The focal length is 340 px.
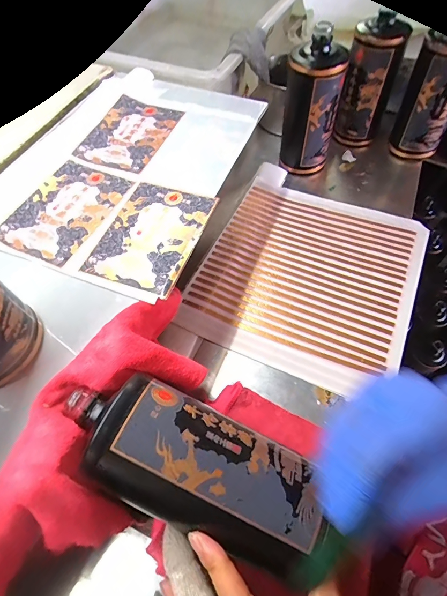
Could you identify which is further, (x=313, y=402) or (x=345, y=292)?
(x=345, y=292)

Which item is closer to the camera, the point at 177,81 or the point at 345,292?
the point at 345,292

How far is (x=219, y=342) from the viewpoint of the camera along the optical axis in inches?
16.51

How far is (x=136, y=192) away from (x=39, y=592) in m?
0.526

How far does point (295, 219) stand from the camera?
53.1cm

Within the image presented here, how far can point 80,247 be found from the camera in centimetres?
34.7

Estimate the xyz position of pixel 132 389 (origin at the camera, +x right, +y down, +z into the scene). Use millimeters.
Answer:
(-66, 67, 247)

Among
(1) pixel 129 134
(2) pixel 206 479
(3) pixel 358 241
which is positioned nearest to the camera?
(2) pixel 206 479

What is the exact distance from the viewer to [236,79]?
24.40 inches

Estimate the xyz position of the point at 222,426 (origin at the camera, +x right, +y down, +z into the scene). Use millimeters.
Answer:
(-1, 89, 234)

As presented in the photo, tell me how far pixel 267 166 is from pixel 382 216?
211mm

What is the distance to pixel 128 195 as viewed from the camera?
1.259ft

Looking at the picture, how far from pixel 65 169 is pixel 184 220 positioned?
171 mm

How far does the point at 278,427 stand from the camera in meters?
0.313

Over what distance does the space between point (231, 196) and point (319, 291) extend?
0.771 feet

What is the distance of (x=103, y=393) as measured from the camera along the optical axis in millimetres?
255

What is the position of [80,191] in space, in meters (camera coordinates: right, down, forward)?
(-0.165, -0.123, 0.389)

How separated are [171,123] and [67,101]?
6.56 inches

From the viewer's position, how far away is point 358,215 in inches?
20.55

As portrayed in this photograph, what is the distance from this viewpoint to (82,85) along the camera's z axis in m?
0.505

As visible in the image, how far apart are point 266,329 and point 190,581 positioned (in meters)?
0.266

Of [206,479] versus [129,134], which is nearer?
[206,479]

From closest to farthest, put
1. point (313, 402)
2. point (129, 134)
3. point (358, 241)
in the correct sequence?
point (313, 402) < point (129, 134) < point (358, 241)
